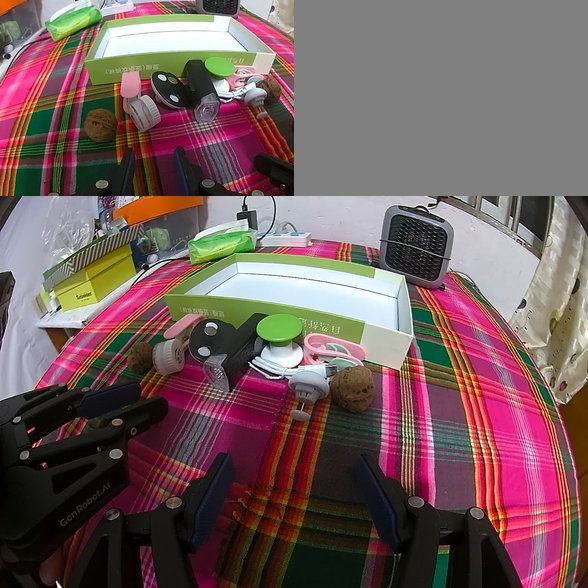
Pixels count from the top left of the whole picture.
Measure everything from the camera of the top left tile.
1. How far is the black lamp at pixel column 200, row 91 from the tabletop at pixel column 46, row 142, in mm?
157 mm.
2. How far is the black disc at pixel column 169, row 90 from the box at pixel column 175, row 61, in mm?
42 mm.
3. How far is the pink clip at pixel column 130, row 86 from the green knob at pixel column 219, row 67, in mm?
92 mm.
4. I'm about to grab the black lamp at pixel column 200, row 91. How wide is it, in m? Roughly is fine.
0.02 m.
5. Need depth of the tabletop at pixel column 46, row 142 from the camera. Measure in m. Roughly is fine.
0.14 m.
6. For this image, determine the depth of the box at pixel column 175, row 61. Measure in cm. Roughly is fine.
17 cm.
